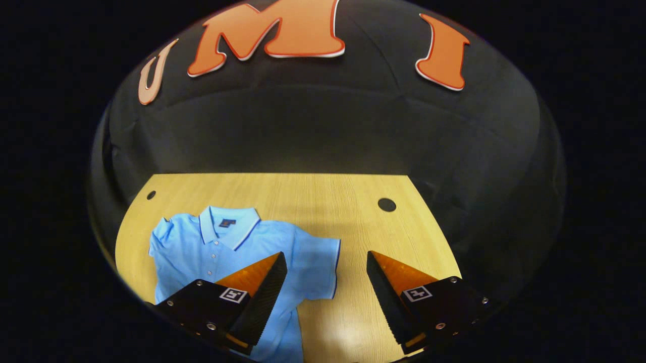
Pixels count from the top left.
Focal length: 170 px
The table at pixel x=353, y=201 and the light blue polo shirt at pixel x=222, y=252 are 33.1 centimeters apart.
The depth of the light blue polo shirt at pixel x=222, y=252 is 25.6 centimeters.
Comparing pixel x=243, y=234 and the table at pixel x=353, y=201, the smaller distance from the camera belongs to pixel x=243, y=234.
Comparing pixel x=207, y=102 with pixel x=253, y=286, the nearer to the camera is pixel x=253, y=286.
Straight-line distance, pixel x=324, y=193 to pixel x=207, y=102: 40.3 centimeters.
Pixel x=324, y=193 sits 41.0 centimeters from the camera.
